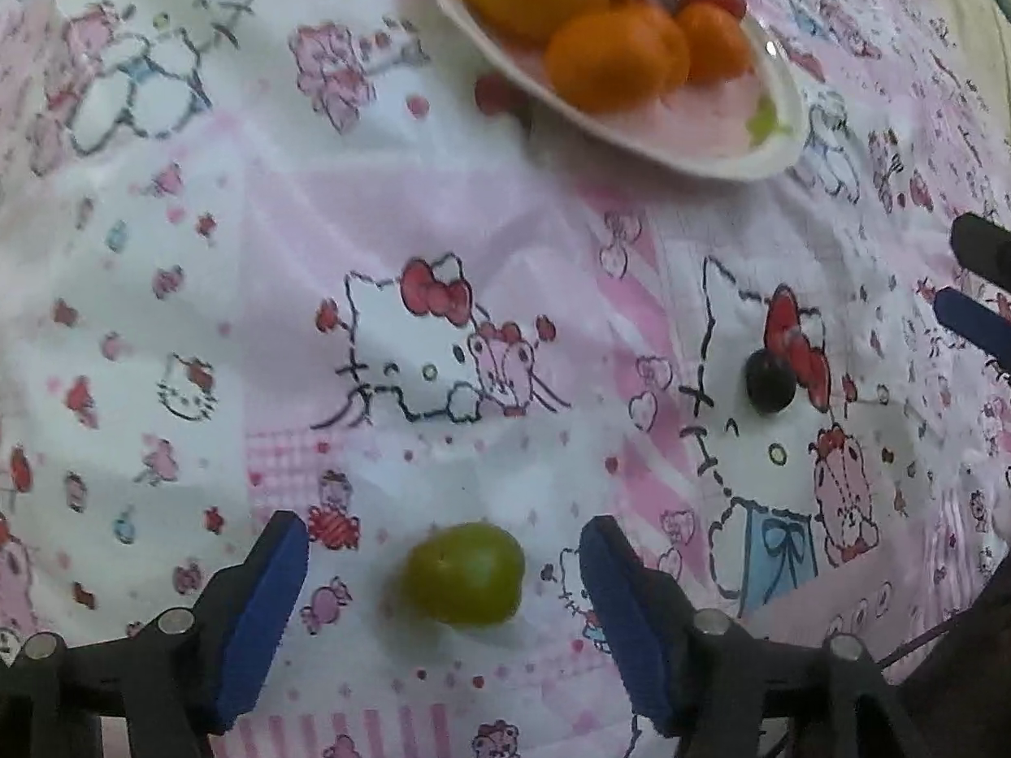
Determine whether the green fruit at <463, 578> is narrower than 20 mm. No
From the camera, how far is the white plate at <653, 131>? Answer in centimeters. About 18 cm
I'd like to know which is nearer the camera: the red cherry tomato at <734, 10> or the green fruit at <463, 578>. The green fruit
